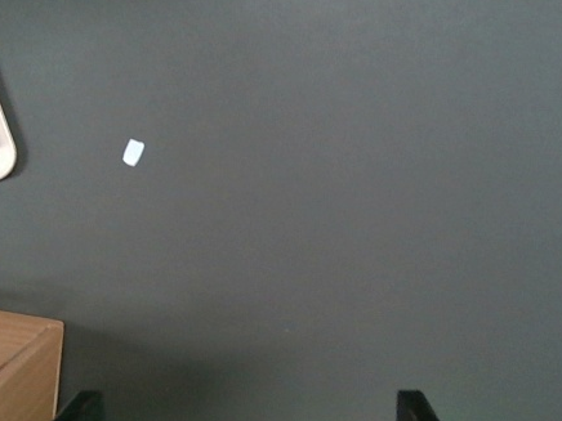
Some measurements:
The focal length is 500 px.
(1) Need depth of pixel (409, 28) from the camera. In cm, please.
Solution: Pixel (409, 28) sits about 57.3 cm away.
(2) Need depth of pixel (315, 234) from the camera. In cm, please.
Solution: Pixel (315, 234) sits about 61.2 cm away.
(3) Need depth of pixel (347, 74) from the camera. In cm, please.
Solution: Pixel (347, 74) sits about 58.0 cm away.
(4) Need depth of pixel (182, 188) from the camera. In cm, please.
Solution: Pixel (182, 188) sits about 59.6 cm away.
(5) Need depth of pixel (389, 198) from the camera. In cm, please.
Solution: Pixel (389, 198) sits about 60.7 cm away.
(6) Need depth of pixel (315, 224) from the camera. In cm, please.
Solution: Pixel (315, 224) sits about 60.9 cm away.
